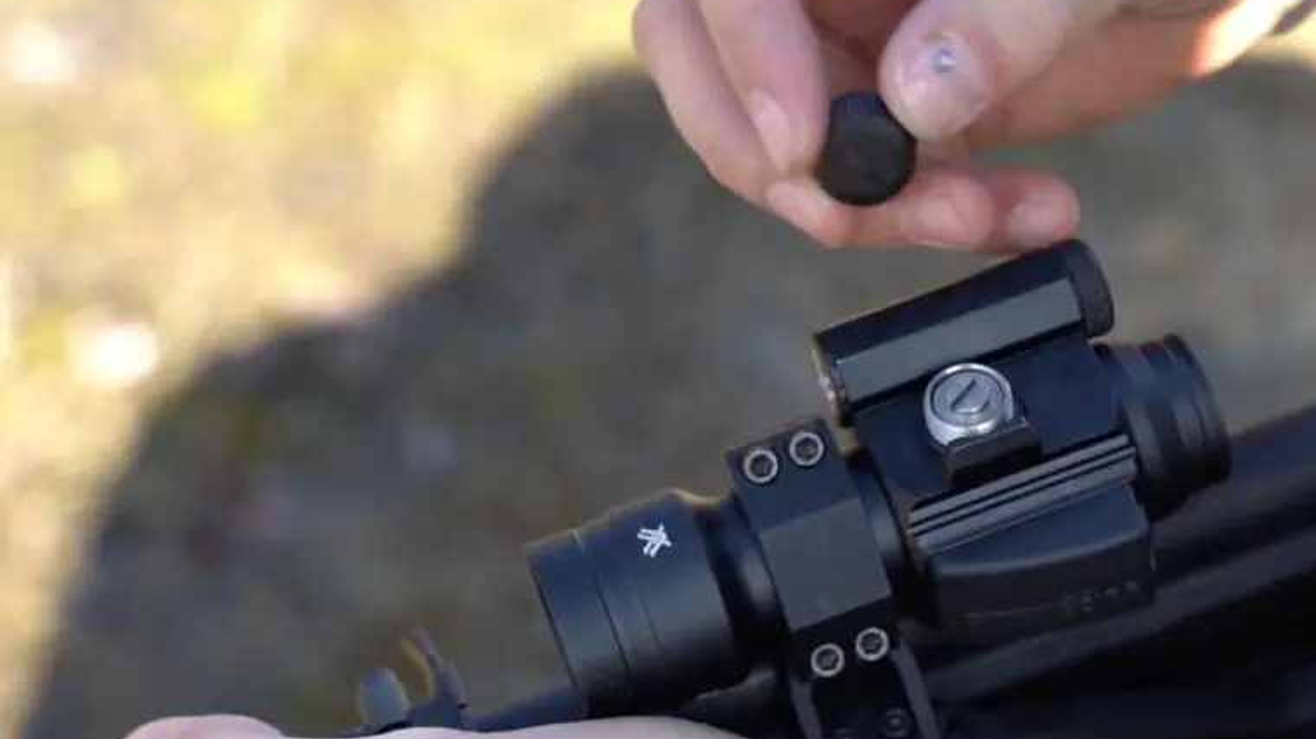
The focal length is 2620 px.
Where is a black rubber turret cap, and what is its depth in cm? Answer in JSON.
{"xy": [866, 151], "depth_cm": 47.7}
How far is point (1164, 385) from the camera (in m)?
0.464
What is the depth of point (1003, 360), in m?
0.464
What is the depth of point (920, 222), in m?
0.522
